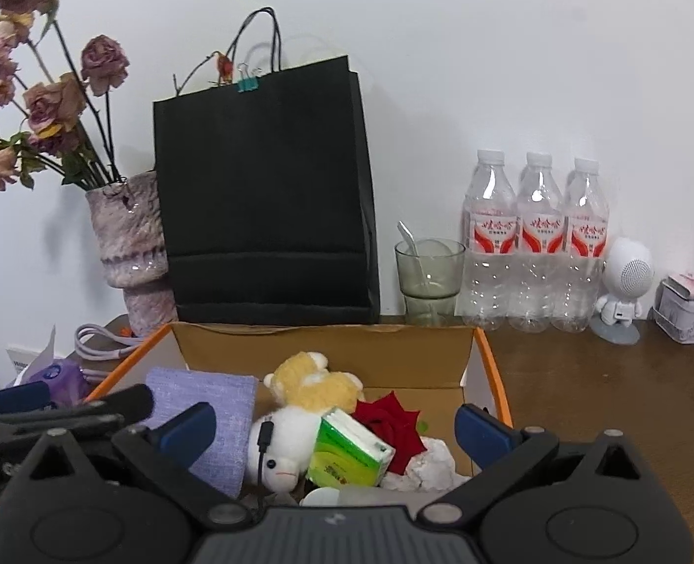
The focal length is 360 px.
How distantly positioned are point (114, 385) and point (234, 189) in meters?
0.242

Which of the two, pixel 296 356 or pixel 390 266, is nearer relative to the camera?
pixel 296 356

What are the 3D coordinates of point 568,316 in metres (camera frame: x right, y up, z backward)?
(0.304, -0.039, -0.435)

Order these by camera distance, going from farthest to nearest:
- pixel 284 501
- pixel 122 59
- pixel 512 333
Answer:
pixel 512 333 → pixel 122 59 → pixel 284 501

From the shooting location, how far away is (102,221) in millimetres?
415

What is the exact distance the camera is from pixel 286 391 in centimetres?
30.0

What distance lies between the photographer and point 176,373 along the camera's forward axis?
0.273 metres

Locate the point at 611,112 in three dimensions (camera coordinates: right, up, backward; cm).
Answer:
(35.1, 23.7, -35.6)

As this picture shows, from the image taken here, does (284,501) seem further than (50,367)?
No

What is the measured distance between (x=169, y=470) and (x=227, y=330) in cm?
32.1

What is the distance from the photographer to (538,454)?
0.070 meters

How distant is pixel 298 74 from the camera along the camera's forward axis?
1.087ft

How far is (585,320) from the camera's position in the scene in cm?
43.1

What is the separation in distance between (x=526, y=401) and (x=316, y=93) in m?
0.369

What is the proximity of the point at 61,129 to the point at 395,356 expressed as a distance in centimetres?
45.5

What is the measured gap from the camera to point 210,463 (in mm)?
227

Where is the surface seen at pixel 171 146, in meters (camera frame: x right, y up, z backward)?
(-0.206, 0.167, -0.383)

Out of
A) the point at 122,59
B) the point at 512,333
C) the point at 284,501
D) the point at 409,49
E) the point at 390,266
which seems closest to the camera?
the point at 284,501

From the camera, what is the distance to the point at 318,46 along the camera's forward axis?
40.7 cm

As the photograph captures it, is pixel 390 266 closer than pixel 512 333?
No

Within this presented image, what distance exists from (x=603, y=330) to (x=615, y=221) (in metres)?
0.154

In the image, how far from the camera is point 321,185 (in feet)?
1.190

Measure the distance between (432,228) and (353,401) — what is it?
0.928ft
